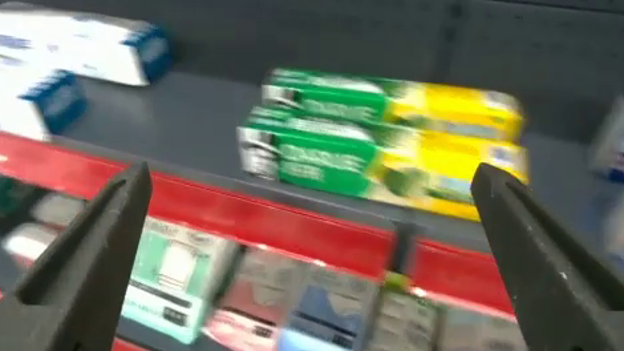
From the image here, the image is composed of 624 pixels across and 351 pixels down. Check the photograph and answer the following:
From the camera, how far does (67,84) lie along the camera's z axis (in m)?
0.372

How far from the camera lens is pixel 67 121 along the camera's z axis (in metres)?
0.375

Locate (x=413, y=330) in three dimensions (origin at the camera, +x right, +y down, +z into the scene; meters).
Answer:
(0.143, 0.221, 0.628)

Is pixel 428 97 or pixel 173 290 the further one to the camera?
pixel 173 290

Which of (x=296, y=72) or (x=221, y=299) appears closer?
(x=296, y=72)

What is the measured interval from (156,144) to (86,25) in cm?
16.7

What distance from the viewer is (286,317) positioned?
629 mm

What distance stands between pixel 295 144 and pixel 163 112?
15.6 cm

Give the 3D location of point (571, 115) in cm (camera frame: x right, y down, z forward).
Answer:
(22.6, -5.2, 40.5)

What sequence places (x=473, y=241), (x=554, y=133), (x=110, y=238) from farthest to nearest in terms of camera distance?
(x=554, y=133) → (x=473, y=241) → (x=110, y=238)

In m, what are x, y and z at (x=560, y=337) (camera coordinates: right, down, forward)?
(0.049, 0.032, 0.090)

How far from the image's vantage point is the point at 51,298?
0.259ft

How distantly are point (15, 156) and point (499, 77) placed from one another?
1.548 feet

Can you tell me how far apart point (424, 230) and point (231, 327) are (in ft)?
1.400

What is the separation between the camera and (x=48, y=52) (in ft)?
1.461

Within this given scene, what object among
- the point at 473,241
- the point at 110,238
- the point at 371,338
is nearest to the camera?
the point at 110,238

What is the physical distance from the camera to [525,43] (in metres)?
0.483

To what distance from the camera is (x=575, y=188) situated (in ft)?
1.086

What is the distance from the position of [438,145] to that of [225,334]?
1.551 feet

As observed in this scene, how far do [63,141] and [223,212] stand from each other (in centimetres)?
16.4

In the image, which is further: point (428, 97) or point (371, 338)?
point (371, 338)

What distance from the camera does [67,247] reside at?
0.290ft

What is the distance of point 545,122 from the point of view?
0.395 metres
